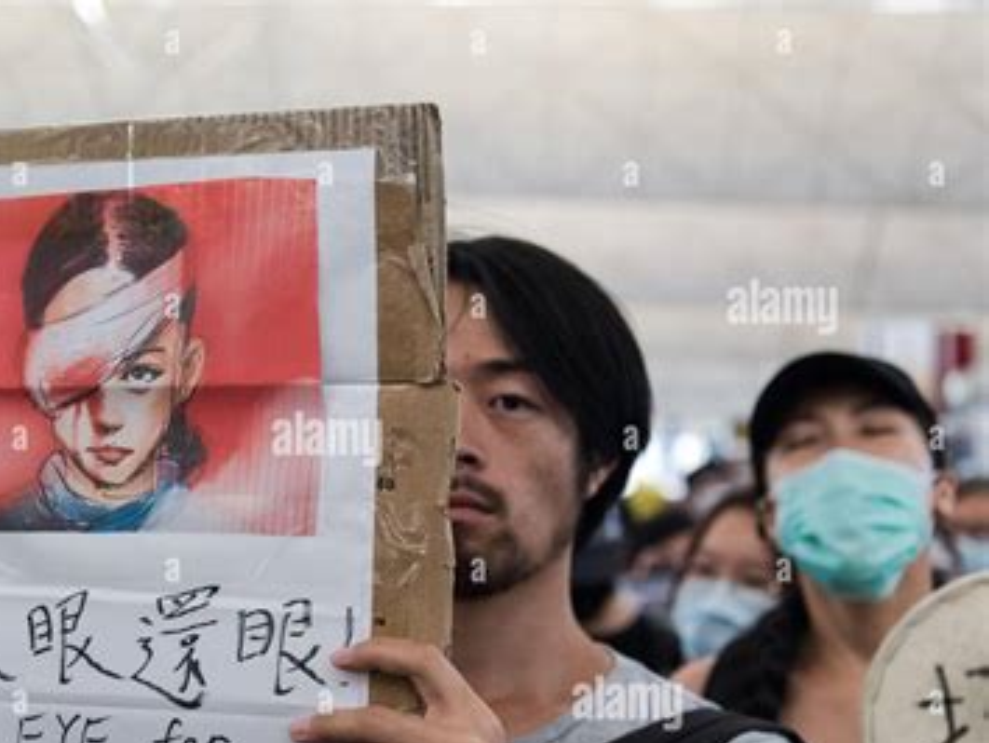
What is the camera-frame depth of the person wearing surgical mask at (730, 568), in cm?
356.8
